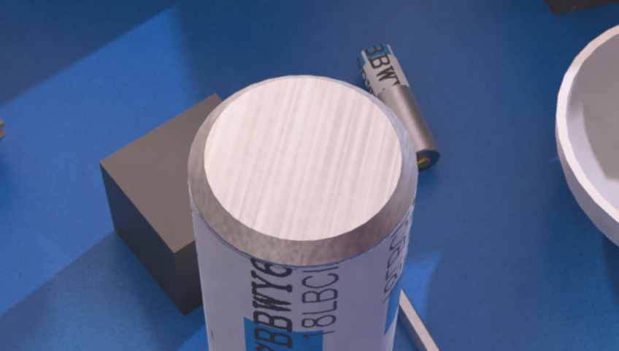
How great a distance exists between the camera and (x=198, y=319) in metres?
0.408

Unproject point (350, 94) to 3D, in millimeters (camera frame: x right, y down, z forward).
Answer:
(10, -19, 292)

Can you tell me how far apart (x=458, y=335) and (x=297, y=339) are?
0.388 ft

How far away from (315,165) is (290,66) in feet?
0.628

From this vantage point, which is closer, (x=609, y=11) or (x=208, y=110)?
(x=208, y=110)

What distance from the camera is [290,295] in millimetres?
281

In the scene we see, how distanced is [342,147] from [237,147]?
0.079 feet

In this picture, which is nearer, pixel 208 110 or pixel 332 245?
pixel 332 245

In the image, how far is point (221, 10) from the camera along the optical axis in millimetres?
483

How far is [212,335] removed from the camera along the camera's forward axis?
0.331 m

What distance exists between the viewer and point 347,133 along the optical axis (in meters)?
0.285

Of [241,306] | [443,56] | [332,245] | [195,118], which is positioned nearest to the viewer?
[332,245]

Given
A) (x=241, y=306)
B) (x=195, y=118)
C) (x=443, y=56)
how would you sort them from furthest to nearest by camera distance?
(x=443, y=56) > (x=195, y=118) > (x=241, y=306)

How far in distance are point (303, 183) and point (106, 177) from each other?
134mm

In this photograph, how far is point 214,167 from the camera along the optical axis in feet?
0.917

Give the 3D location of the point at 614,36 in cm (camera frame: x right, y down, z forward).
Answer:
(10.5, -4.8, 42.5)

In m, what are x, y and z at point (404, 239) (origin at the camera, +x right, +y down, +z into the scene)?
(0.022, 0.015, 0.290)

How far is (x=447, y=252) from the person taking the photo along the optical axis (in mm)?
423

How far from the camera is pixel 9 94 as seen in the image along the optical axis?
459 millimetres

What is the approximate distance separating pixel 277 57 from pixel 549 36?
10.5 centimetres

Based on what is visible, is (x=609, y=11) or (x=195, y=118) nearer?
(x=195, y=118)

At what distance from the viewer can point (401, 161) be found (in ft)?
0.922

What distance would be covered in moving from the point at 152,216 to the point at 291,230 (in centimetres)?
11.9
